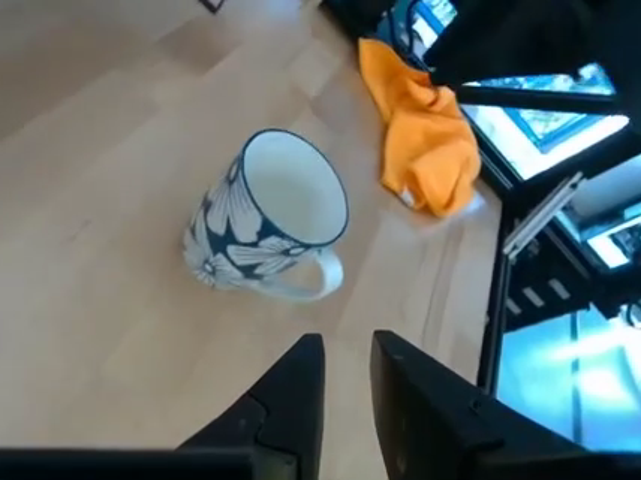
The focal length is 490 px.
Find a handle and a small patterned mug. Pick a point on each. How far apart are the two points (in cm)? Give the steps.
Handle: at (328, 259), depth ≈ 30.7 cm
Small patterned mug: at (268, 223), depth ≈ 28.2 cm
Offset in the image plane ≈ 4.2 cm
Depth offset = 30.7 - 28.2 = 2.5 cm
Distance = √(offset in the image plane² + depth offset²) = √(4.2² + 2.5²) = 4.9 cm
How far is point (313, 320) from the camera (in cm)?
41.8
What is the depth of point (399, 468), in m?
0.075
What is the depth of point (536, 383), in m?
2.230
